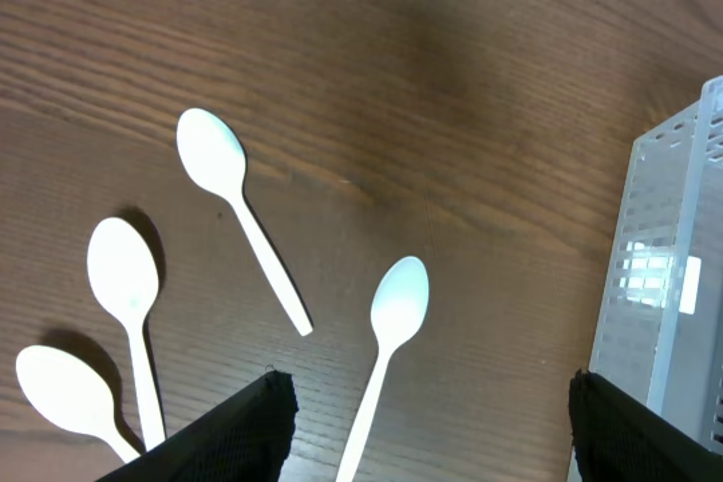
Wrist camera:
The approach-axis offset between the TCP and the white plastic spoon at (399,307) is 18 cm.
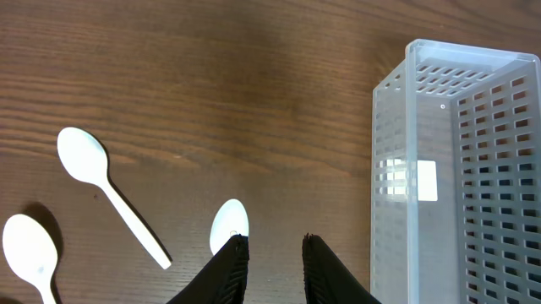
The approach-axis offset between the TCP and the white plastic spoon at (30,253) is 11 cm.
